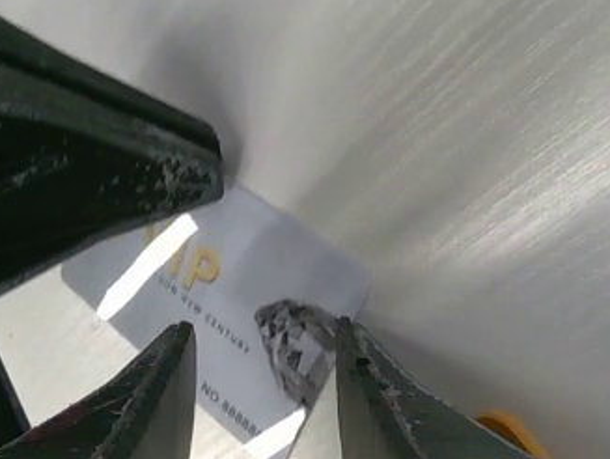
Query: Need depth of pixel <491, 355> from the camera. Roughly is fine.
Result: Somewhere near 135 millimetres.
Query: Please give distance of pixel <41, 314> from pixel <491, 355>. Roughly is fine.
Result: Close to 134 millimetres.
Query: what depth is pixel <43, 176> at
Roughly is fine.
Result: About 136 millimetres.
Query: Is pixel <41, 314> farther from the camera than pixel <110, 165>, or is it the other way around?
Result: I think pixel <41, 314>.
